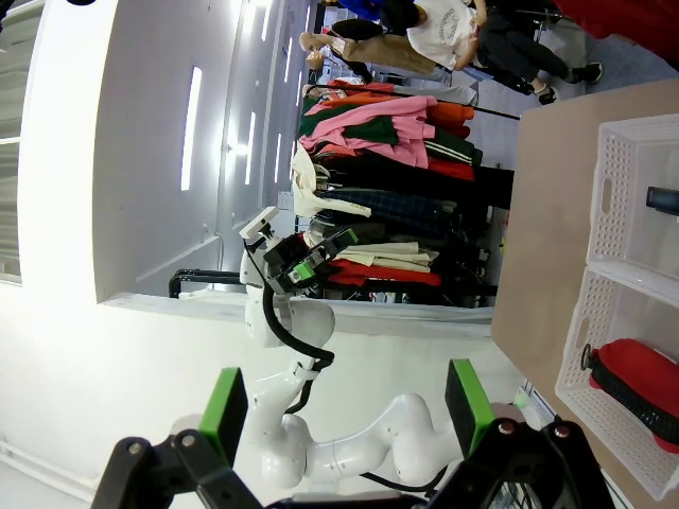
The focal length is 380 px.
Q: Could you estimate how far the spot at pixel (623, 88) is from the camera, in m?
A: 0.460 meters.
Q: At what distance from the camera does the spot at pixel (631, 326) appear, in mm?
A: 450 millimeters.
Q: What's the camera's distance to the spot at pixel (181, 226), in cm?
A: 273.3 centimeters.
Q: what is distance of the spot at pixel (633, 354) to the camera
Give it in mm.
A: 389 millimeters.
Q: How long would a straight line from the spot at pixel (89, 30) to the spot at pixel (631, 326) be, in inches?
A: 86.6 inches.
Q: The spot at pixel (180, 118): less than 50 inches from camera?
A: No.
